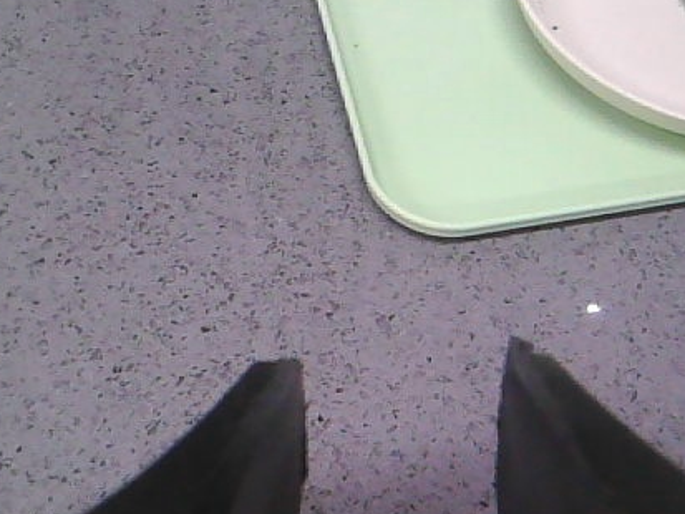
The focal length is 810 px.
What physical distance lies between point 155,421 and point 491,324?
123mm

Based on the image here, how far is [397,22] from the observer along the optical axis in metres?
0.385

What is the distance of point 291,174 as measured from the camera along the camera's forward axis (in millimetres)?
336

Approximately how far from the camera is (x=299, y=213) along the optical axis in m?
0.325

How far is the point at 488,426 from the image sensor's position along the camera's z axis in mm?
279

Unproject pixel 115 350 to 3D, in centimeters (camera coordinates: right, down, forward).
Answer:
(-7.8, 3.2, 29.2)

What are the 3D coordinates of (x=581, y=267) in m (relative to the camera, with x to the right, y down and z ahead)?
(0.094, 0.004, 0.315)

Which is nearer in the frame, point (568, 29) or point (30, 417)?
point (30, 417)

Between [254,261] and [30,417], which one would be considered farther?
[254,261]

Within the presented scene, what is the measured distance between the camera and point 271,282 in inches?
12.11

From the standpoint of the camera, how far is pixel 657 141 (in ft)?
1.138

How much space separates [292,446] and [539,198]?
9.48 inches

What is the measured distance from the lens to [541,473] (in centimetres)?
9.5

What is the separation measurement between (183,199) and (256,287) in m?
0.051

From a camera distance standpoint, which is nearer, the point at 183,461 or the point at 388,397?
the point at 183,461

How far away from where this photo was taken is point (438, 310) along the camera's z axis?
11.92 inches

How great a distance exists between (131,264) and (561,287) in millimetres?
163

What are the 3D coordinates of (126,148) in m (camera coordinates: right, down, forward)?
(-0.088, -0.045, 0.341)

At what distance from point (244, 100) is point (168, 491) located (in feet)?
0.957

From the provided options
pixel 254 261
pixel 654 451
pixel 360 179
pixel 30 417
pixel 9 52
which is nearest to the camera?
pixel 654 451

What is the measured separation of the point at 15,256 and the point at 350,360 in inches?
5.14

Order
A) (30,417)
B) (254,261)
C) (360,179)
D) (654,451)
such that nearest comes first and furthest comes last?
(654,451)
(30,417)
(254,261)
(360,179)

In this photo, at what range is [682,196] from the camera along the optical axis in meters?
0.318
